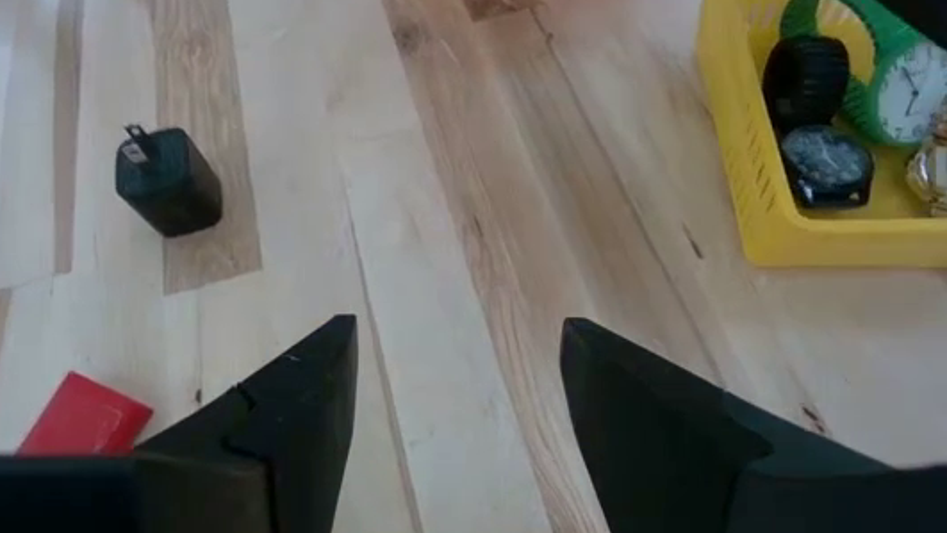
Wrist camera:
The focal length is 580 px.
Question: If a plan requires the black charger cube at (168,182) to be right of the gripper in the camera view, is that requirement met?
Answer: No.

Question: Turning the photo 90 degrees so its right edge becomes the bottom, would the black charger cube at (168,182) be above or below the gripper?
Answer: Above.

